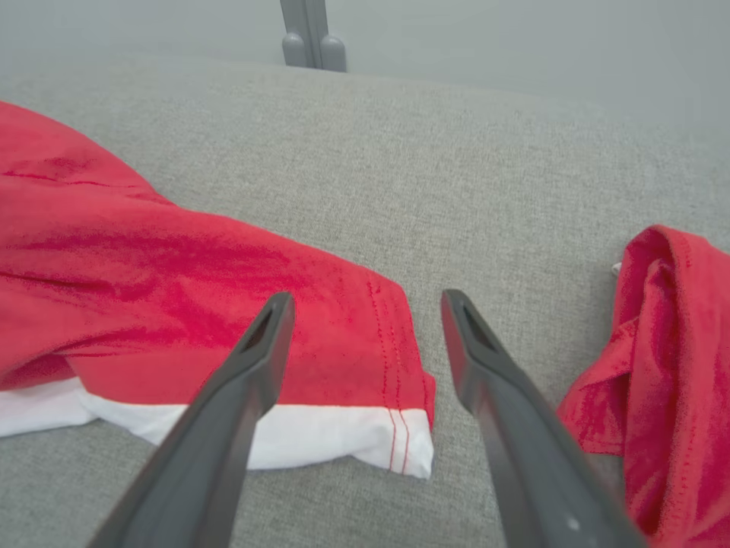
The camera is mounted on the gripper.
Report the depth value at the garment at [93, 267]. Use centimetres. A rough figure will do. Say it as you would aloud.
sixteen centimetres

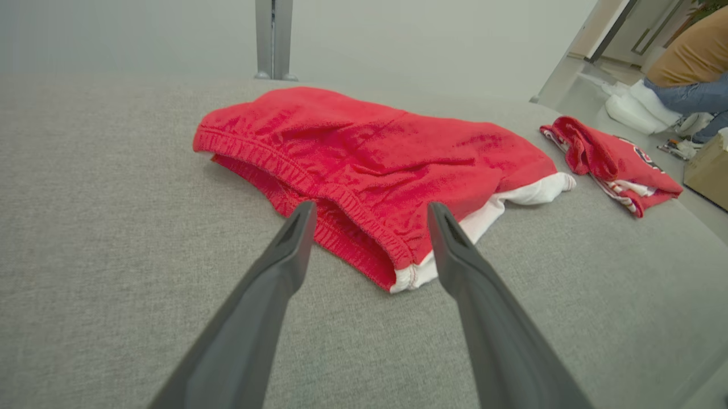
Report the depth value at the garment at [364, 154]. Use centimetres. A rough figure will do. Say it as you would aloud.
twenty-three centimetres

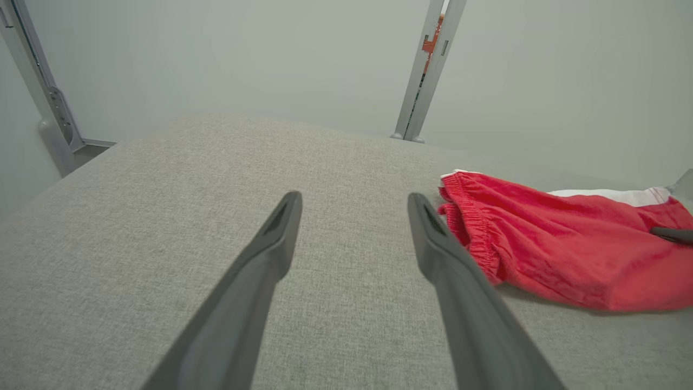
Report the depth value at the elastic waistband at [476, 228]. Use centimetres. A rough figure will do. Say it as you would aloud.
twenty-three centimetres

